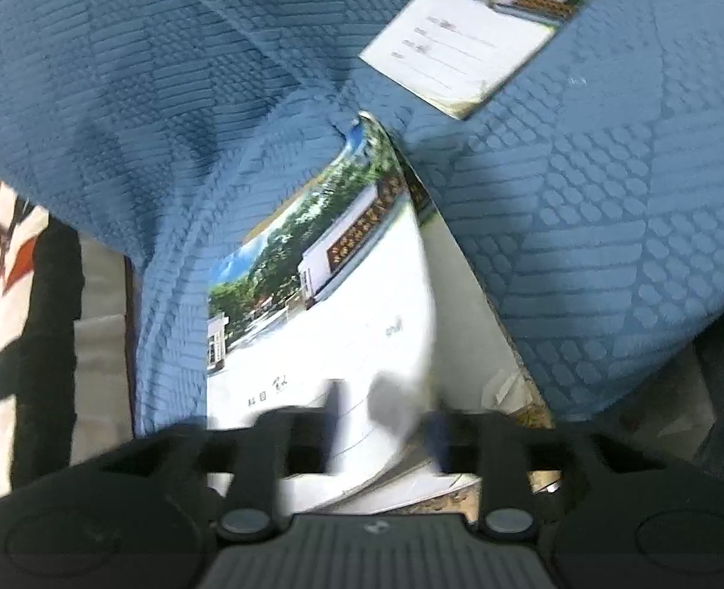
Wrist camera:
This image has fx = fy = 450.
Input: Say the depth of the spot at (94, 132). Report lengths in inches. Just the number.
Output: 16.7
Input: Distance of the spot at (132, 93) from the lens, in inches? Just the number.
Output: 16.0
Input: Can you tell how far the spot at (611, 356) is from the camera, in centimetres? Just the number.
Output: 18.3
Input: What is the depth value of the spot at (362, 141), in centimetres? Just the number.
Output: 25.0
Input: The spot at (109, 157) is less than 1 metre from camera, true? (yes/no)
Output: Yes.
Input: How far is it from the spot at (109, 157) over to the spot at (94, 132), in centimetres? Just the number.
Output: 3.9
